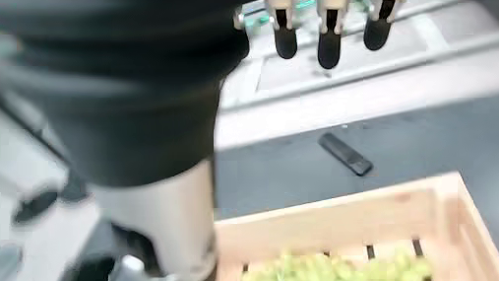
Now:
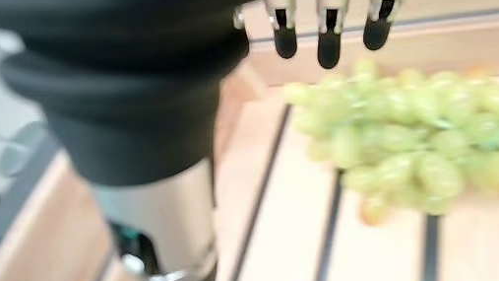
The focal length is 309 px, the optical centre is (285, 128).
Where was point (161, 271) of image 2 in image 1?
on the gripper
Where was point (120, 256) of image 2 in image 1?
on the gripper
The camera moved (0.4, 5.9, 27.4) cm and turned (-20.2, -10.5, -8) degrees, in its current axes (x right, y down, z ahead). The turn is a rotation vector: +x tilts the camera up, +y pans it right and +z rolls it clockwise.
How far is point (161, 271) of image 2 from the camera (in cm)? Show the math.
In image 1: it moves with the camera, so can't triangulate
Depth ≈ 7.8 cm
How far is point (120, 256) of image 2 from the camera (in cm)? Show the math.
In image 1: it moves with the camera, so can't triangulate
Depth ≈ 7.5 cm
